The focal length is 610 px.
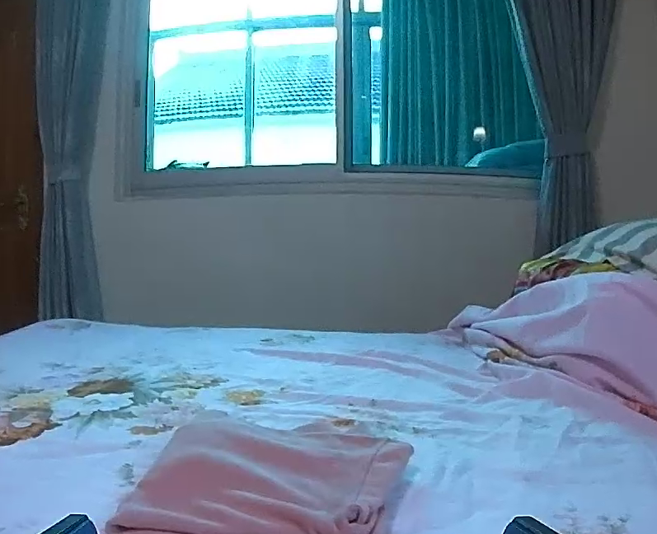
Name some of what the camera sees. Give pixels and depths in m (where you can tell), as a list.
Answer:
- window [334, 26]
- pink blanket [632, 346]: 0.863 m
- garment [260, 491]: 0.541 m

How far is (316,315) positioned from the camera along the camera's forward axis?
2200 millimetres

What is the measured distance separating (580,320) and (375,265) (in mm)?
1260

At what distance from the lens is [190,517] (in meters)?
0.505

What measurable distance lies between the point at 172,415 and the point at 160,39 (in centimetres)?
197.4

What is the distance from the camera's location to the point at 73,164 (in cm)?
220.5

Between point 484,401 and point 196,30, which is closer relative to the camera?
point 484,401

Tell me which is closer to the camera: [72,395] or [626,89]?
[72,395]

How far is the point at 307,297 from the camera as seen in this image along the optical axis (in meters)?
2.205

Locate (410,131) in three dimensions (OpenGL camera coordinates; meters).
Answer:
(0.306, 0.516, -2.273)

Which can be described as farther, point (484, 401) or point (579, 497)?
point (484, 401)

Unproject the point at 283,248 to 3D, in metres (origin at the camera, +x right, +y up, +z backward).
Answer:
(-0.159, 0.068, -2.215)

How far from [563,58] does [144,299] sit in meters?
1.780

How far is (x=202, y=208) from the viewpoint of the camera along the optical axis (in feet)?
7.397

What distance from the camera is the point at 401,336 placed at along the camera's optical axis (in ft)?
4.572

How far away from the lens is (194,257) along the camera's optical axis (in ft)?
7.411

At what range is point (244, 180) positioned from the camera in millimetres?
2251

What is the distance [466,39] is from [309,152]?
29.67 inches
